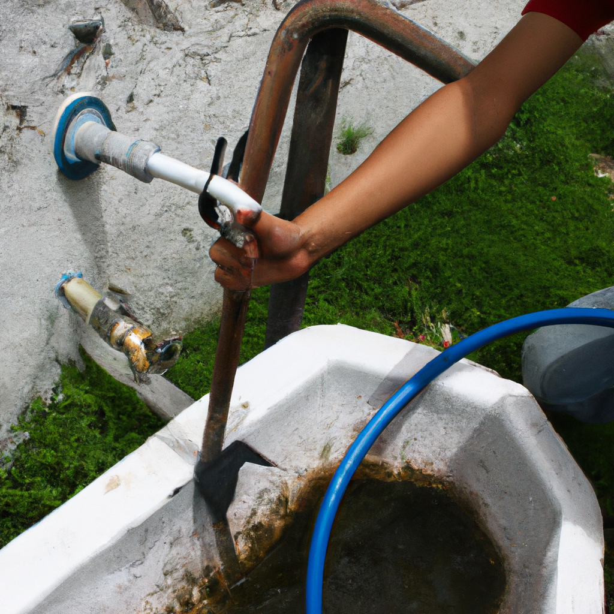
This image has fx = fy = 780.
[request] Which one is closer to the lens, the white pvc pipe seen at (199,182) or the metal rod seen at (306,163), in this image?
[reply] the white pvc pipe
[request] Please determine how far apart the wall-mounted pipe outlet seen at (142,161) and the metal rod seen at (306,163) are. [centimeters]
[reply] 24.3 centimeters
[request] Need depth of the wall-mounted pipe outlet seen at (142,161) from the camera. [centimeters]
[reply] 108.4 centimeters
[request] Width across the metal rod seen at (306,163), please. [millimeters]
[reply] 56 millimeters
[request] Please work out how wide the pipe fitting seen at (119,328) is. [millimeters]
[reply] 58 millimeters
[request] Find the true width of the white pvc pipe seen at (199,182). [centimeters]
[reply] 2.8 centimeters
